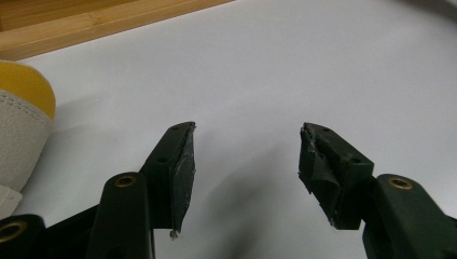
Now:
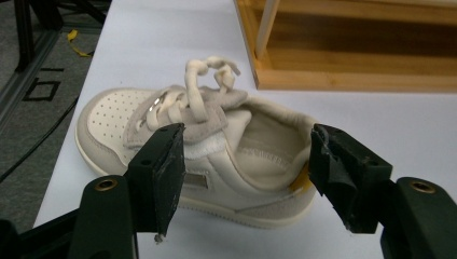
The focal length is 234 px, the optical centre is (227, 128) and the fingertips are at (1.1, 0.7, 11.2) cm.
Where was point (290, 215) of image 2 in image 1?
out of view
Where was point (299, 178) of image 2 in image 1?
out of view
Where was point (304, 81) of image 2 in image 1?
[51, 34]
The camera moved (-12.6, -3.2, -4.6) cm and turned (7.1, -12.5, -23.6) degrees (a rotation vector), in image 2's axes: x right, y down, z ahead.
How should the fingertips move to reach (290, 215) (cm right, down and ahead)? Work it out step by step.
Same point in image 1: out of view, so can't triangulate
Depth ≈ 15.1 cm
Right of the camera = (x − centre x) × depth ÷ focal length = (290 − 227) × 15.1 ÷ 234 = 4.1 cm
Down from the camera = (y − centre y) × depth ÷ focal length = (215 − 128) × 15.1 ÷ 234 = 5.6 cm
Offset = (right, down, depth) − fingertips = (4.1, 5.6, 15.1) − (1.1, 0.7, 11.2) = (3.0, 4.9, 3.9) cm
Would closing now pinch that exact spot? no
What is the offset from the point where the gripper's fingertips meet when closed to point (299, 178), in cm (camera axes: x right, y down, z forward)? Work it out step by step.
Same point in image 1: out of view, so can't triangulate
Depth ≈ 11.2 cm
Right of the camera = (x − centre x) × depth ÷ focal length = (299 − 227) × 11.2 ÷ 234 = 3.4 cm
Down from the camera = (y − centre y) × depth ÷ focal length = (178 − 128) × 11.2 ÷ 234 = 2.4 cm
Offset = (right, down, depth) − fingertips = (3.4, 2.4, 11.2) − (1.1, 0.7, 11.2) = (2.3, 1.7, 0.0) cm
Would closing now pinch that exact spot? maybe
